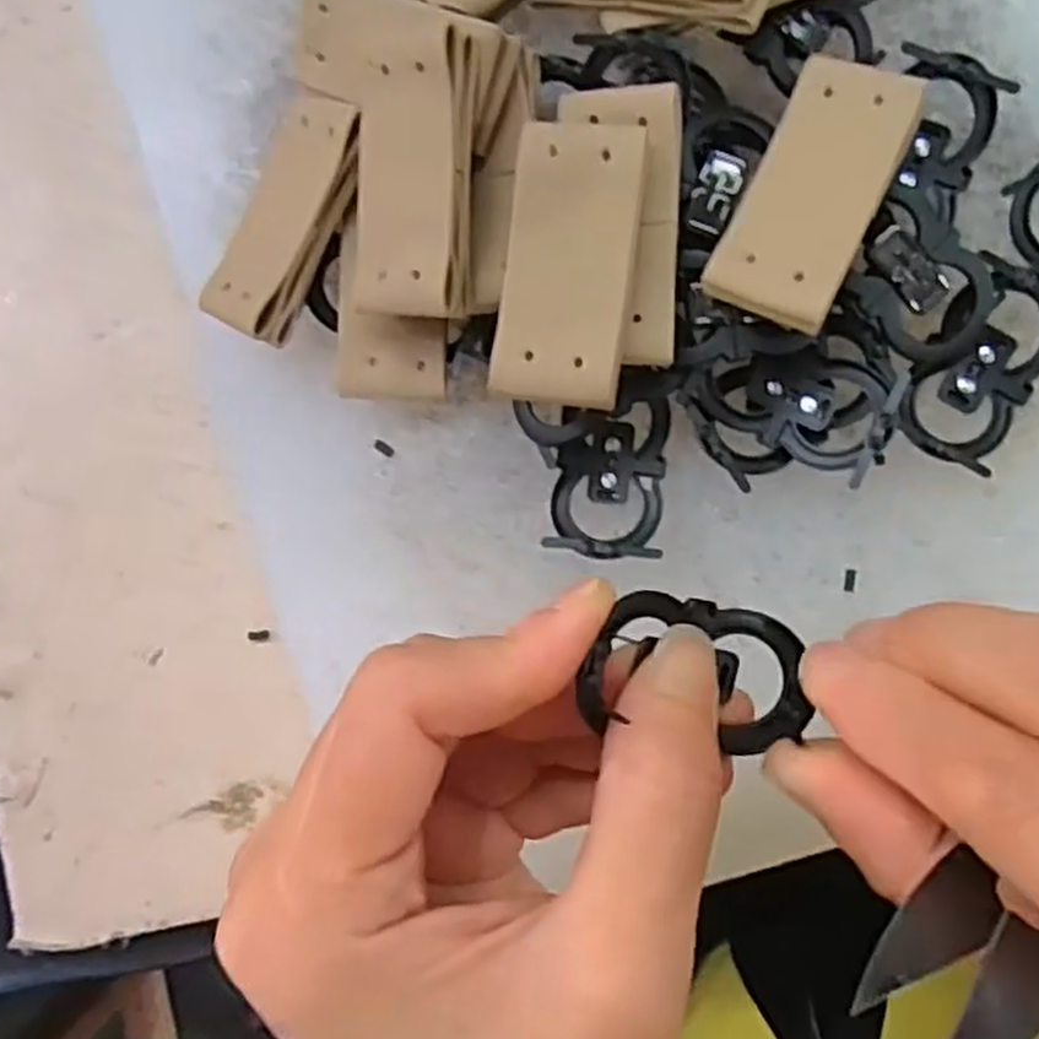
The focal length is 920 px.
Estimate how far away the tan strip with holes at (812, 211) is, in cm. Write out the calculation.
Edge pixels: (877, 66), (757, 316)
Physical span ≈ 6.2 cm
Apparent span = √((877 − 757)² + (316 − 66)²) = 277 px
Distance = focal length × physical span ÷ apparent span = 920 × 6.2 ÷ 277 = 20.6 cm
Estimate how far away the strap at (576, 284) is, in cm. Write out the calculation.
Edge pixels: (587, 124), (551, 404)
Physical span ≈ 6.1 cm
Apparent span = √((587 − 551)² + (404 − 124)²) = 282 px
Distance = focal length × physical span ÷ apparent span = 920 × 6.1 ÷ 282 = 19.9 cm
